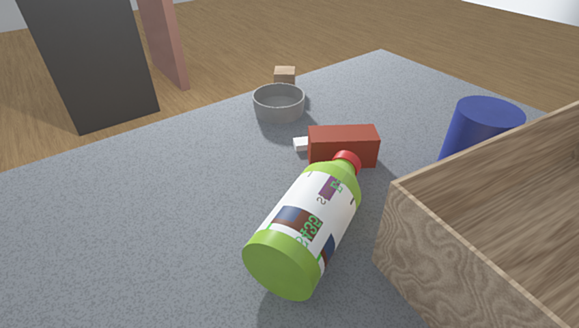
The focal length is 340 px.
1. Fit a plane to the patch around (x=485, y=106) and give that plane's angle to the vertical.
Around 90°.
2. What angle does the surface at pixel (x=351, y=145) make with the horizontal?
Around 90°.
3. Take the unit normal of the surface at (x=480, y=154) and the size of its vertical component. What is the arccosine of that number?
Around 90°.
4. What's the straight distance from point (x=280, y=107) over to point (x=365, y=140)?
Around 13.8 cm.
